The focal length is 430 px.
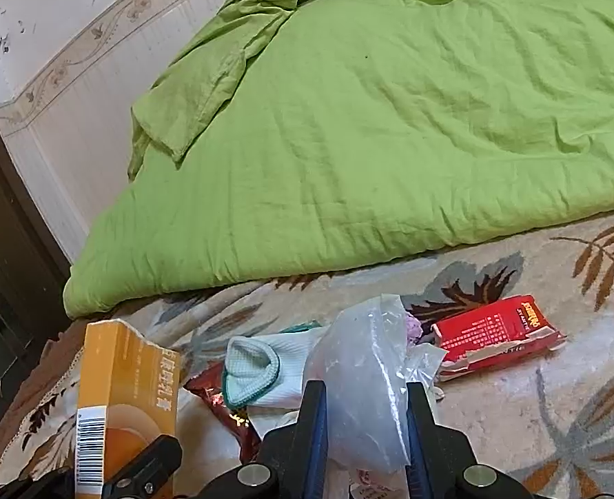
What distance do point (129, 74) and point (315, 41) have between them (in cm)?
56.0

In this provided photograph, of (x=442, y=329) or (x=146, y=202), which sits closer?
(x=442, y=329)

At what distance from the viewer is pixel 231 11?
1.976ft

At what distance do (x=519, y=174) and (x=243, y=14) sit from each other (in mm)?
477

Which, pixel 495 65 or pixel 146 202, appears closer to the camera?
pixel 495 65

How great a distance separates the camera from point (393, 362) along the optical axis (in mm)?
114

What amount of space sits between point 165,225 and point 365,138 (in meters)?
0.278

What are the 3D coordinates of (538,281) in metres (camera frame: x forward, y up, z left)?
(0.308, -0.024, -0.188)

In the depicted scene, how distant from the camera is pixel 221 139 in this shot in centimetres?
53.5

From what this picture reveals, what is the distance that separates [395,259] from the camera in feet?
1.441

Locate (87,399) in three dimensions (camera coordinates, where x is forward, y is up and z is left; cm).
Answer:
(18.0, -7.0, 11.1)

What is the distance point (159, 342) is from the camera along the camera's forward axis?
1.550 ft

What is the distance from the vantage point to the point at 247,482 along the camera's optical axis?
70mm

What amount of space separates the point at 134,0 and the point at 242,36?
456 millimetres

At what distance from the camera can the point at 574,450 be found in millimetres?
174

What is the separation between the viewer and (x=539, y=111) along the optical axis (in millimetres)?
398

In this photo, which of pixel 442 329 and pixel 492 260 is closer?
pixel 442 329

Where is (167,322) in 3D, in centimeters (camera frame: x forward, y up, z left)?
(49.2, -8.6, 17.2)

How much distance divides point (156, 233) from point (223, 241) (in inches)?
4.24

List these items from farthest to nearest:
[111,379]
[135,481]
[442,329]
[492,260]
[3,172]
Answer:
[3,172] > [492,260] > [442,329] > [111,379] > [135,481]

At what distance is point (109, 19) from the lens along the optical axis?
813mm

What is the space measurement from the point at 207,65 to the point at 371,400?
0.583m

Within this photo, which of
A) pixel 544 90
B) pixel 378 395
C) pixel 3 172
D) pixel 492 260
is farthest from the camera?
pixel 3 172
